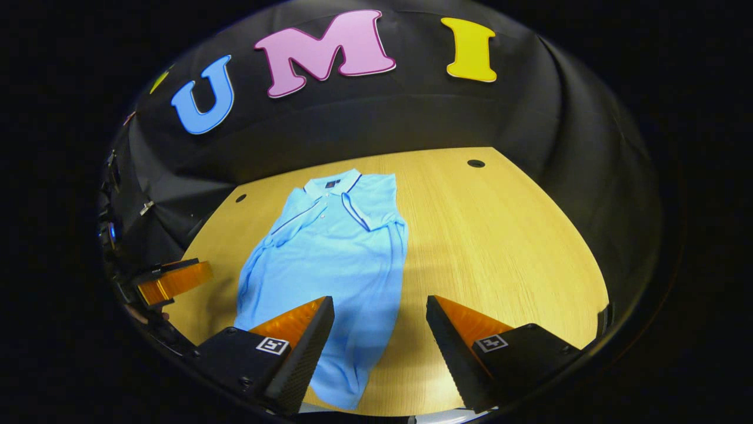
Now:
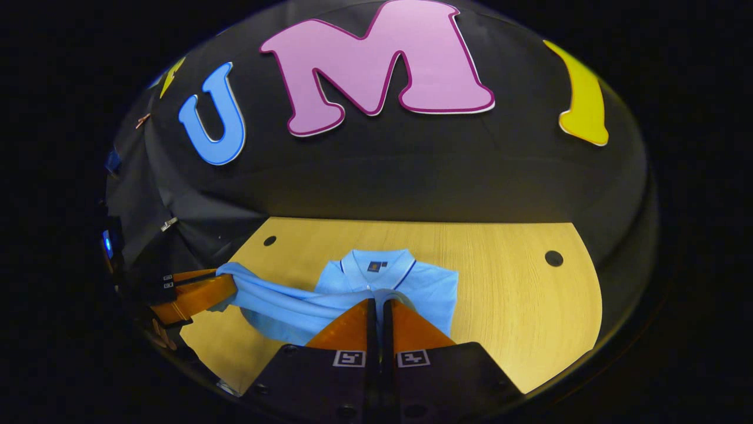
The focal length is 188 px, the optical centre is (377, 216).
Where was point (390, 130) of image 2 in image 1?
[333, 88]
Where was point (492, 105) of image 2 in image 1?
[394, 66]
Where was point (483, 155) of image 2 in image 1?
[395, 96]
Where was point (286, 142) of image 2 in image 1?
[263, 103]
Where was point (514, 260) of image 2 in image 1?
[439, 166]
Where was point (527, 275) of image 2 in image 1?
[452, 172]
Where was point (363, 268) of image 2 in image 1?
[321, 187]
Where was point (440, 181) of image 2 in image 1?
[369, 118]
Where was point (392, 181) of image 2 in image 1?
[336, 123]
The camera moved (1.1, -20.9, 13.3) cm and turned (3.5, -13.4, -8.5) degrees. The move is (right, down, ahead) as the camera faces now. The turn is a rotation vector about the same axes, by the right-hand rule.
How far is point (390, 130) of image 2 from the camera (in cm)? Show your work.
Match in image 1: (333, 88)
Lens distortion: too large to triangulate
Depth by eye ≈ 28.3 cm
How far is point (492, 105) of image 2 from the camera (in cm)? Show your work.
Match in image 1: (394, 66)
Lens distortion: too large to triangulate
Depth by eye ≈ 20.0 cm
